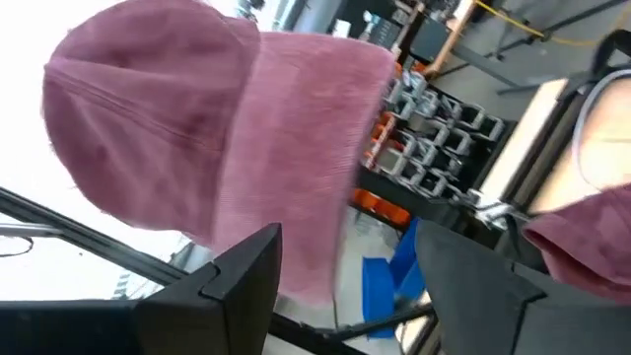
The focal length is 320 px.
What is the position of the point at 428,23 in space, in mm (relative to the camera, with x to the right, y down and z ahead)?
(748, -1046, 2107)

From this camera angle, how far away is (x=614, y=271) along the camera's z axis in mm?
372

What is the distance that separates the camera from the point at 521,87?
239.3cm

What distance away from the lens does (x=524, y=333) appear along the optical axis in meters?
0.058

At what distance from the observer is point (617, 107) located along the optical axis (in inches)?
20.88

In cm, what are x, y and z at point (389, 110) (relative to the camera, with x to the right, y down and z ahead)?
(50.9, -47.6, 220.1)

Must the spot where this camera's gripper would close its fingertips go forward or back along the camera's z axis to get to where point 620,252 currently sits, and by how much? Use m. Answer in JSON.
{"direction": "forward", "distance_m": 0.276}

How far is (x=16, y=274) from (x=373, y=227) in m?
2.990

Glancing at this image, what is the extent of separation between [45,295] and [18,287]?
289 millimetres

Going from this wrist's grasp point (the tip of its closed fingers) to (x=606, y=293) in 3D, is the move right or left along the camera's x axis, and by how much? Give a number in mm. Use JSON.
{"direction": "right", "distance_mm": 326}

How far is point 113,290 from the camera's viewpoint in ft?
11.860

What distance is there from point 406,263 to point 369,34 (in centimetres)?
356.6

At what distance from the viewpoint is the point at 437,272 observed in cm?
8.9

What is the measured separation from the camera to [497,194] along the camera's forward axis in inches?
28.11

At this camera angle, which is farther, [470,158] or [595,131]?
[470,158]

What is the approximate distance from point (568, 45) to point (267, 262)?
112.50 inches

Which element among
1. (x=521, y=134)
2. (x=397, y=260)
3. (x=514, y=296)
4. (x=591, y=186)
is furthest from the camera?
(x=397, y=260)

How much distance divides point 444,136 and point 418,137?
0.172 meters

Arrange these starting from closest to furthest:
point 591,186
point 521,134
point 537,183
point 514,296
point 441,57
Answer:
point 514,296, point 591,186, point 537,183, point 521,134, point 441,57

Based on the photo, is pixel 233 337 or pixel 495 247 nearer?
pixel 233 337

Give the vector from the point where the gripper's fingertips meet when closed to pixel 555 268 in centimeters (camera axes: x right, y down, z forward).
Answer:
(28.9, 9.3, 28.4)

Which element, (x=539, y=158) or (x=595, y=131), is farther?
(x=539, y=158)

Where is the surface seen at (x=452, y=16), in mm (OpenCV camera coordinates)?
(939, -1132, 2180)

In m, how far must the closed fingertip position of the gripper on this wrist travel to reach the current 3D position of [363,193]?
2.626

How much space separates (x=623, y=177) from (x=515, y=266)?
1.887 feet

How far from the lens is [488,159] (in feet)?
7.291

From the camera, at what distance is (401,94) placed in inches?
85.59
